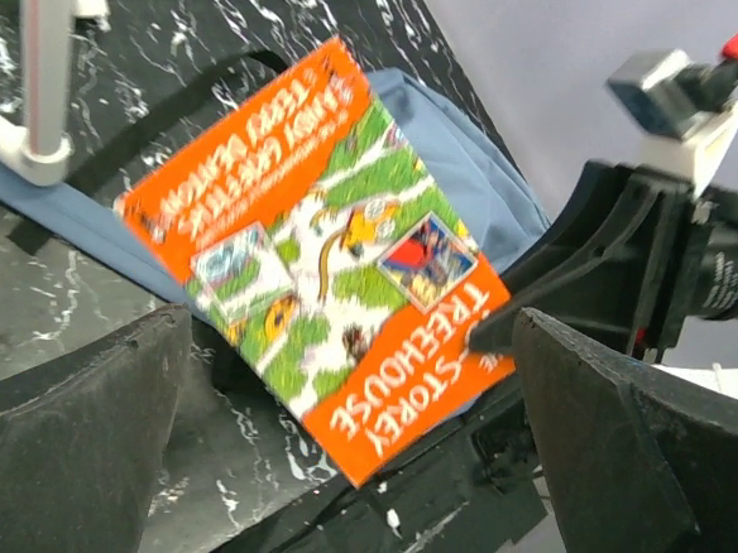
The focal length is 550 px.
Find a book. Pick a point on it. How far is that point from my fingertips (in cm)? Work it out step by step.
Where the fingertips would meet: at (349, 320), depth ≈ 14.9 cm
Book: at (291, 215), depth ≈ 26.8 cm
Ahead = object depth − fingertip depth = 26.8 − 14.9 = 11.9 cm
Right of the fingertips ≈ -3.0 cm
Down from the fingertips ≈ -3.7 cm
Straight-line distance = √(ahead² + right² + down²) = √(11.9² + (-3.0)² + (-3.7)²) = 12.8 cm
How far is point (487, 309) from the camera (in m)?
0.289
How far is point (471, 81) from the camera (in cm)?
88.7
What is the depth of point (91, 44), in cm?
54.6
